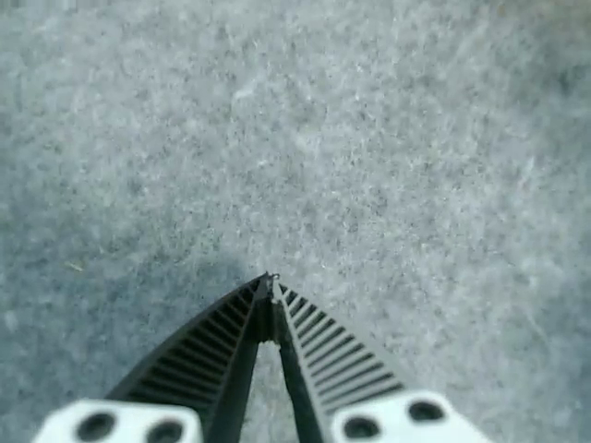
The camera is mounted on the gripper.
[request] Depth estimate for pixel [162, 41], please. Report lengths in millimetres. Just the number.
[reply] 149
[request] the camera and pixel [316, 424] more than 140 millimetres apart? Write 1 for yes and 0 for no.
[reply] 0
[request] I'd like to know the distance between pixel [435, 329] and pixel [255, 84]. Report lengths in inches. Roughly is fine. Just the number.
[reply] 4
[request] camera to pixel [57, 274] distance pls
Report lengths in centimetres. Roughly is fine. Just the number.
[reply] 14
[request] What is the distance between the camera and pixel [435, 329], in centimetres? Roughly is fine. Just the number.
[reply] 14
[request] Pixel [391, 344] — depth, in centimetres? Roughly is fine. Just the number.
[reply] 14
